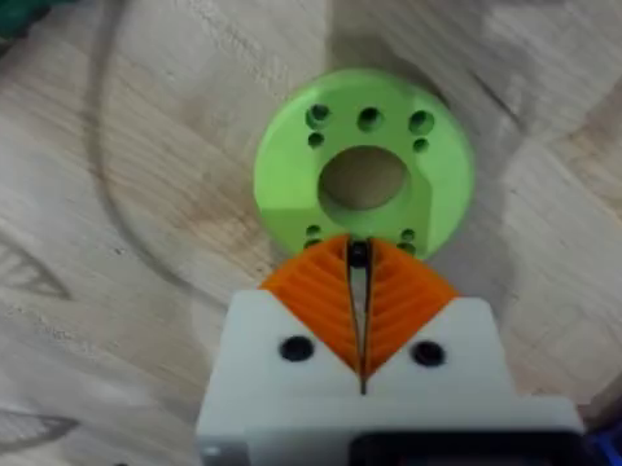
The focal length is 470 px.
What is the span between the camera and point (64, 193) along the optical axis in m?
0.219

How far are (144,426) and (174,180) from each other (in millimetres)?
167

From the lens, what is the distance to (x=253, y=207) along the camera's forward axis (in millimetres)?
218

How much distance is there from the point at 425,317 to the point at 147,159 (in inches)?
5.28

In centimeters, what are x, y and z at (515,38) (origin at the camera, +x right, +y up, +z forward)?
(7.9, 7.5, 17.6)

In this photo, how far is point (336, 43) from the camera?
181 mm

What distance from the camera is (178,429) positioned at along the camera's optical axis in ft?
0.972

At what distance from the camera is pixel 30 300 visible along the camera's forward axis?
0.250 metres

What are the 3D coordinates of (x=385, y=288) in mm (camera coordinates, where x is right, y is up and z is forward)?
(27, -20, 169)

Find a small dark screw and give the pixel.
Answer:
(358, 254)

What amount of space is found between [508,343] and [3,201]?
0.256m

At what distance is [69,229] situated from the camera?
8.99 inches

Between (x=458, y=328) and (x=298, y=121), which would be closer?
(x=458, y=328)

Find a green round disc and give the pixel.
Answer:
(364, 154)

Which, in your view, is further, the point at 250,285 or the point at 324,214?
the point at 250,285

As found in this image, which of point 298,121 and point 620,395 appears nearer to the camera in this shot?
point 298,121

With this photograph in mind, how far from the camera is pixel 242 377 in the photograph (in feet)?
0.443

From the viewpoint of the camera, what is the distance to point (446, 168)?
182mm

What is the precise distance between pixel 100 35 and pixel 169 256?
0.327ft
